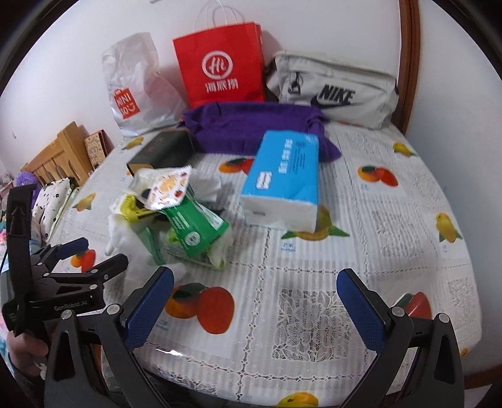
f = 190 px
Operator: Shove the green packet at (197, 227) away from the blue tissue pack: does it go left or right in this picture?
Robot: Left
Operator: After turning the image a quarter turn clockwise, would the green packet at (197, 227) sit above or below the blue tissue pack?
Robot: Above
